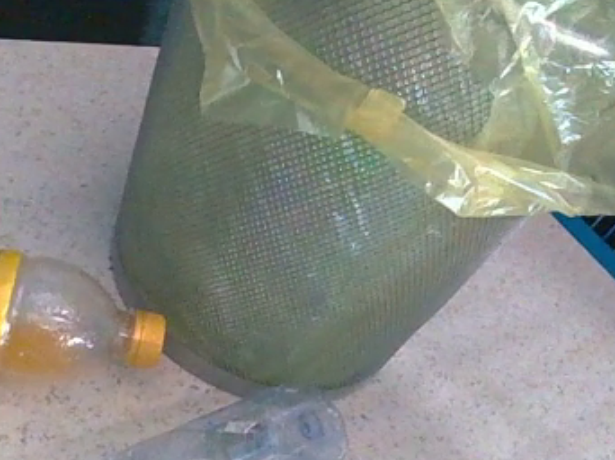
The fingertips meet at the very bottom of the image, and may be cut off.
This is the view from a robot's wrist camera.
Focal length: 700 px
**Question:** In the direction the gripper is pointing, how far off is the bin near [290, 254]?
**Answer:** 0.22 m

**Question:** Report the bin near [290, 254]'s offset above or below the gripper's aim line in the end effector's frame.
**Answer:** down: 0.11 m

